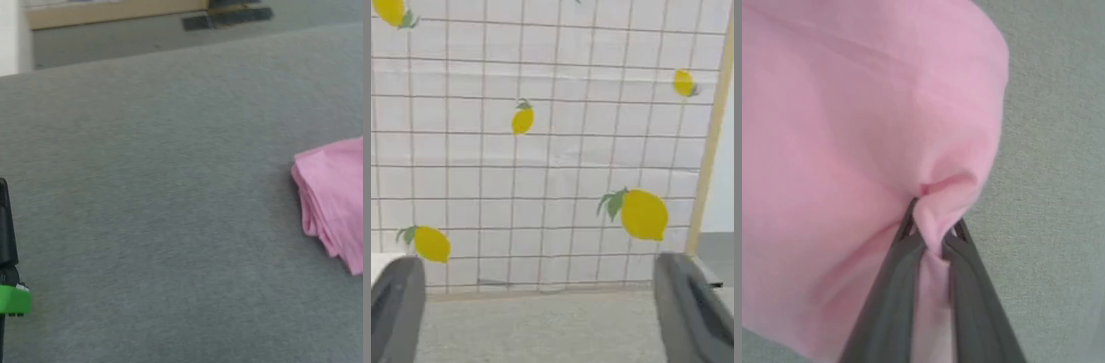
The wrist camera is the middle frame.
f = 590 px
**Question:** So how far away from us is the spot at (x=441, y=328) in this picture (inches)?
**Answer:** about 14.0 inches

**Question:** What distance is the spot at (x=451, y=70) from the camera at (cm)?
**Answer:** about 79.7 centimetres

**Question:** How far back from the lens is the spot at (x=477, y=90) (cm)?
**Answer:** about 81.4 centimetres

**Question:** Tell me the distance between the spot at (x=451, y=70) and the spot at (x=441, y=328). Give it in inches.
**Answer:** about 19.9 inches

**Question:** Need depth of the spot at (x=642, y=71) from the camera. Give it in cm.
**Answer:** about 85.3 centimetres

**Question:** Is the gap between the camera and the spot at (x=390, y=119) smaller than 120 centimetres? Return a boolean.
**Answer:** true

